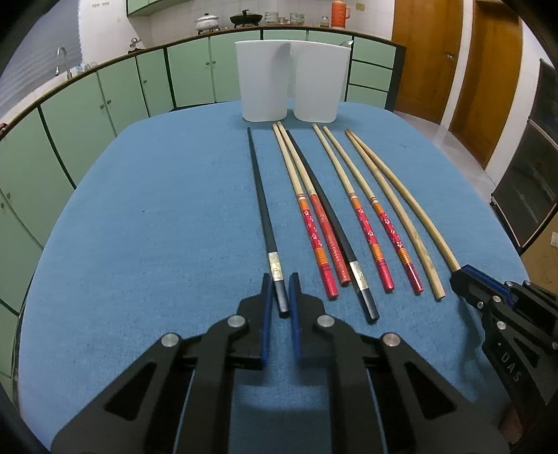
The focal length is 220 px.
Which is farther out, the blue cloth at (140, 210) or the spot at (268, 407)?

the blue cloth at (140, 210)

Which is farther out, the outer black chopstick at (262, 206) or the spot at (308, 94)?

the spot at (308, 94)

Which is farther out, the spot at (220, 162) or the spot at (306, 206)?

the spot at (220, 162)

